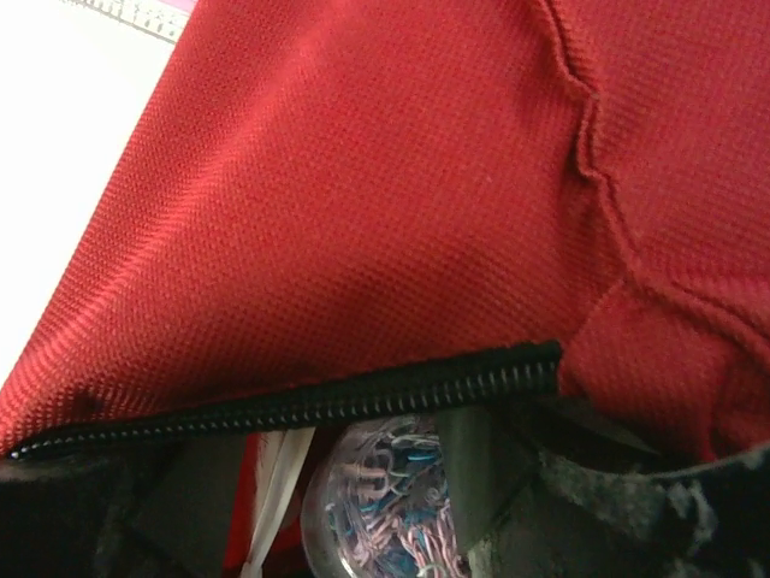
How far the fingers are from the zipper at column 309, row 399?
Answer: ~0.067 metres
